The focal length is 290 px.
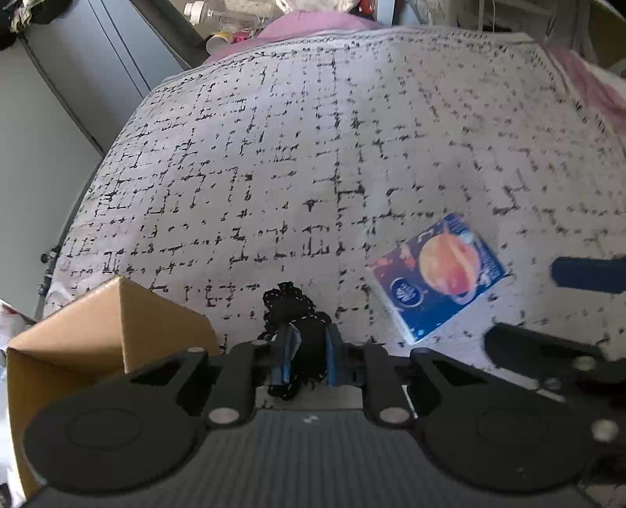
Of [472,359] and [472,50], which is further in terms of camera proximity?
[472,50]

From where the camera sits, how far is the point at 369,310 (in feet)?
0.572

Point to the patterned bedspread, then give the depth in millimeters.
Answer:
(313, 156), 251 millimeters

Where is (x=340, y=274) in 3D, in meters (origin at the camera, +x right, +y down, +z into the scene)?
(0.020, 0.009, 0.191)

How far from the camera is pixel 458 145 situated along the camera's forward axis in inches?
8.48

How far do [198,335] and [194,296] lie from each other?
0.064 metres

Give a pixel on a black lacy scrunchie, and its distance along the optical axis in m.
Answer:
(292, 309), 0.170 m

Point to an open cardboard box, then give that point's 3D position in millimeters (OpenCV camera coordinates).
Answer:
[102,336], at (-128, 47, 142)

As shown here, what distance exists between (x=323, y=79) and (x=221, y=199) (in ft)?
0.695

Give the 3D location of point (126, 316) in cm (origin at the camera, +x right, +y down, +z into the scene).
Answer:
(-7.8, 2.4, 10.6)

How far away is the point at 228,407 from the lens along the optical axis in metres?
0.062

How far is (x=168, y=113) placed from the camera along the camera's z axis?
358mm

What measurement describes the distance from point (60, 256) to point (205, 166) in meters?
0.231

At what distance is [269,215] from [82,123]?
5.000 feet

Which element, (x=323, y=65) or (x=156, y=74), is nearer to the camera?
(x=323, y=65)

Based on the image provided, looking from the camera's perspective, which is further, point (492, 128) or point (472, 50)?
point (472, 50)

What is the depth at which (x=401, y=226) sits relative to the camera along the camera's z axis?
0.630 feet

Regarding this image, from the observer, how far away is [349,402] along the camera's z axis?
15.3 centimetres

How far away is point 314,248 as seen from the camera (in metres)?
0.206

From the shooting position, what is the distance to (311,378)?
16.3 cm
